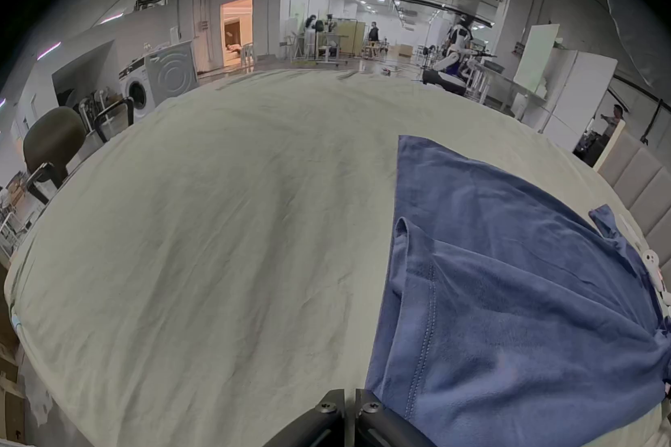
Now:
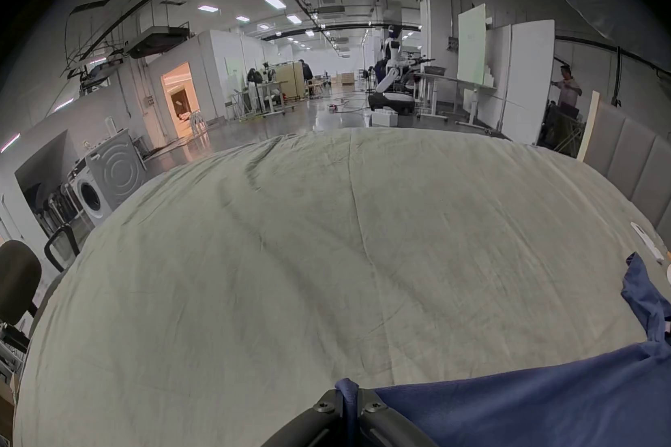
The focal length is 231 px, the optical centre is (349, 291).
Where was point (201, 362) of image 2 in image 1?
[327, 126]
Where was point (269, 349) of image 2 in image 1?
[373, 129]
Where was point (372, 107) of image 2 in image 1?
[425, 81]
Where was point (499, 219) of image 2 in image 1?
[504, 144]
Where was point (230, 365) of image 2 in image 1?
[349, 129]
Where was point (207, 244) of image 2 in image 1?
[319, 98]
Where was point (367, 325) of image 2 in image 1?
[425, 137]
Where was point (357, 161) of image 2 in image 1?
[418, 96]
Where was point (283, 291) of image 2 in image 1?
[379, 118]
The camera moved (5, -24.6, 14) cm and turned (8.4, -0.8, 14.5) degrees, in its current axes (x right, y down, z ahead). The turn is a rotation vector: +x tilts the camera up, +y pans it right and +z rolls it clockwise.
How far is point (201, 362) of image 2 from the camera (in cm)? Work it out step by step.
Same point in image 1: (327, 126)
Lens distortion: too large to triangulate
Depth ≈ 17.3 cm
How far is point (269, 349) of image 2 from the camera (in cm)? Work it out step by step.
Same point in image 1: (373, 129)
Lens distortion: too large to triangulate
Depth ≈ 17.9 cm
